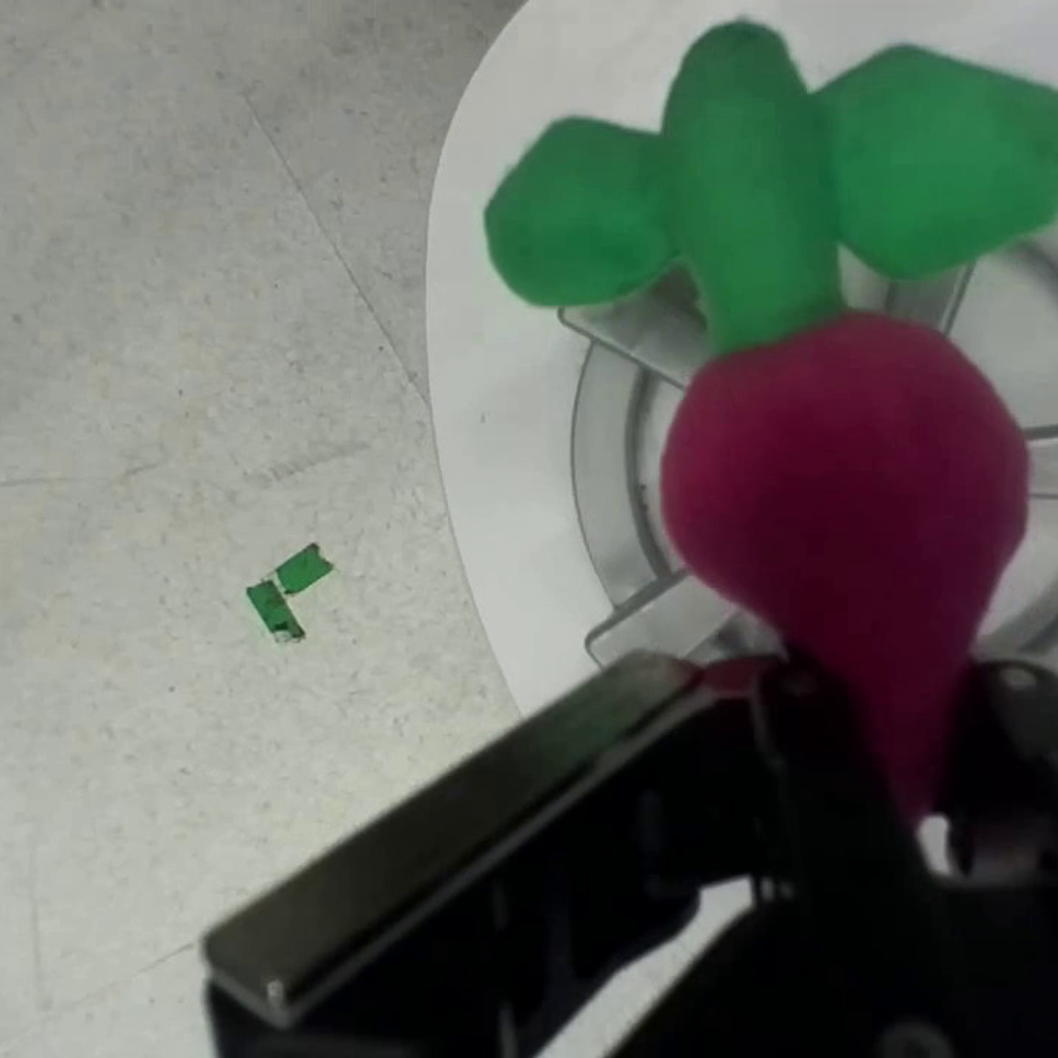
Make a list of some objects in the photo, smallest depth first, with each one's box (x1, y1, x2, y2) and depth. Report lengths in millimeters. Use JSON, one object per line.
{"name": "green tape piece", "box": [275, 544, 334, 595], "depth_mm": 764}
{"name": "green tape piece", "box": [247, 580, 304, 642], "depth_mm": 773}

